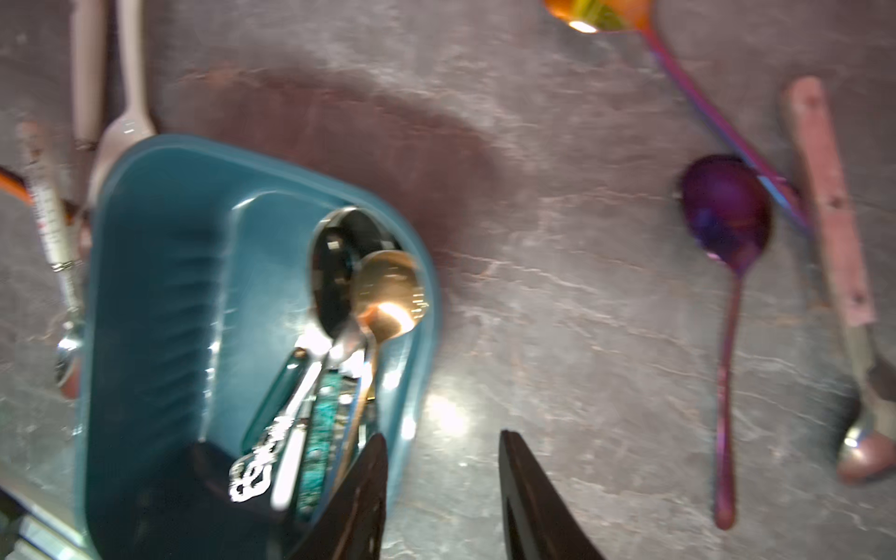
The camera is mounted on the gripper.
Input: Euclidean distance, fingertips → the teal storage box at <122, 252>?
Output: 18.0 centimeters away.
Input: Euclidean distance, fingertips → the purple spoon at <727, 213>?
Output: 17.1 centimeters away.
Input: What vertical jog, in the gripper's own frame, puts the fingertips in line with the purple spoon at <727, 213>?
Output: The TCP, moving up or down in the gripper's frame to center on the purple spoon at <727, 213>, needs to go 4.3 centimeters up.
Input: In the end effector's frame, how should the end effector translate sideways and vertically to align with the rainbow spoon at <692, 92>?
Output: Aligning the claw with the rainbow spoon at <692, 92> in the gripper's frame takes 12.5 centimeters to the right and 9.4 centimeters up.
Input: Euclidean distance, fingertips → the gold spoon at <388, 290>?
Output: 7.7 centimeters away.
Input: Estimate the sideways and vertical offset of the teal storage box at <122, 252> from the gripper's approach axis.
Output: Move 16.0 centimeters to the left and 2.7 centimeters up.
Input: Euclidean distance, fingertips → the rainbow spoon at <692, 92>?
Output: 19.6 centimeters away.
